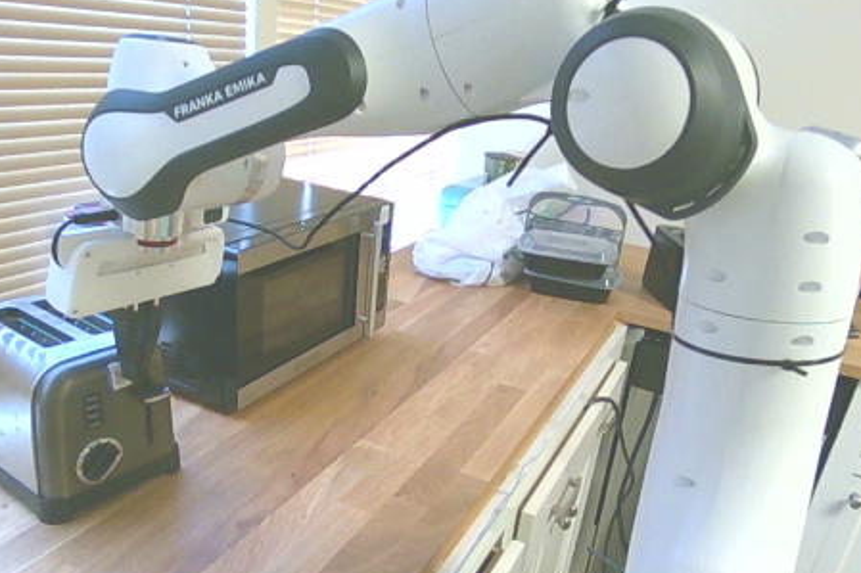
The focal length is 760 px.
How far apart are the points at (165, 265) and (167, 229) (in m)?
0.062
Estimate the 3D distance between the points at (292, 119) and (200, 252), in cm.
33.7
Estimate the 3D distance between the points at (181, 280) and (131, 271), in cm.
7.1
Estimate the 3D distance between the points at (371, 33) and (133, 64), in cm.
26.5
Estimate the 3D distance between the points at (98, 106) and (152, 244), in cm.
17.8
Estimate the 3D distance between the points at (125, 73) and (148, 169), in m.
0.150
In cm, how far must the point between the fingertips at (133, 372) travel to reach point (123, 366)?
1.2
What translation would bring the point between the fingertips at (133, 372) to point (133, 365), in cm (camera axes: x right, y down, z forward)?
0.8, -0.8, -2.0
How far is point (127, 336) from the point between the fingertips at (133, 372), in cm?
5.4
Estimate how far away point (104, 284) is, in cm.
72.9
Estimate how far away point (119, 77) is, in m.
0.670
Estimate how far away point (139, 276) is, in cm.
76.3
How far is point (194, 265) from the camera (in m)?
0.825
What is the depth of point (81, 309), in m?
0.718
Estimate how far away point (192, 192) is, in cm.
61.5
